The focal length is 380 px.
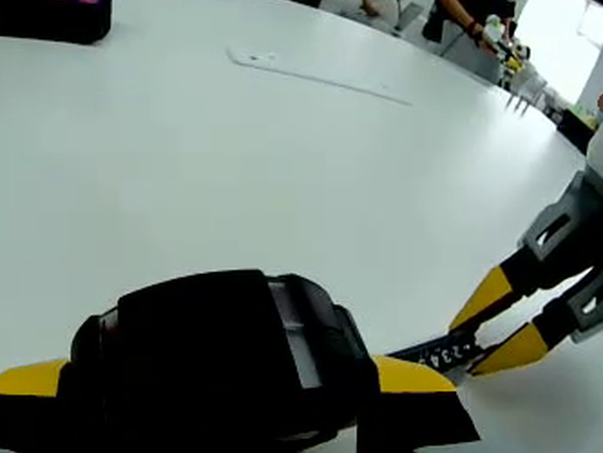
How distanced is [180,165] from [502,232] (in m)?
0.344

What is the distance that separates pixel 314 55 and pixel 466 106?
1.381 feet

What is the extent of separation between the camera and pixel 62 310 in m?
0.152

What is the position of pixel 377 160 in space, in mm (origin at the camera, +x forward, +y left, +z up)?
(387, -80, 66)

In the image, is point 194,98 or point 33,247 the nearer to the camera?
point 33,247

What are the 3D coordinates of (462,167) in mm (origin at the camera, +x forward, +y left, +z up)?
(486, -222, 74)

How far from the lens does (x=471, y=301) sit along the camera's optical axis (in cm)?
22.2

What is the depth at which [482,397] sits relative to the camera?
0.211m

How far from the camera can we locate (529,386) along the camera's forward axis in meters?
0.233

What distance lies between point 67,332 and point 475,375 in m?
0.231

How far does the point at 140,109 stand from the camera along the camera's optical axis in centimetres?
29.3

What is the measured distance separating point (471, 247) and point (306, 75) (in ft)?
1.058

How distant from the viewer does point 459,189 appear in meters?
0.423

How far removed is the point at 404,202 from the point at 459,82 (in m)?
0.908

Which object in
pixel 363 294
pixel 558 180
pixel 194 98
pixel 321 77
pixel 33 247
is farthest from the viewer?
pixel 558 180

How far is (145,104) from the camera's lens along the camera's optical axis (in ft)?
0.986

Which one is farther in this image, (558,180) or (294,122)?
(558,180)

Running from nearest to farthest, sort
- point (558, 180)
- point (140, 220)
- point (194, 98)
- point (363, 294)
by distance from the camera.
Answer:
1. point (140, 220)
2. point (363, 294)
3. point (194, 98)
4. point (558, 180)

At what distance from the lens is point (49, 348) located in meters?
0.136

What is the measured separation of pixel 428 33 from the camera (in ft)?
4.764

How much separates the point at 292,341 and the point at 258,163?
226 mm

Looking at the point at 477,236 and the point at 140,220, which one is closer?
the point at 140,220

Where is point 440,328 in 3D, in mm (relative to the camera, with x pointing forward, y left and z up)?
(243, -96, -70)
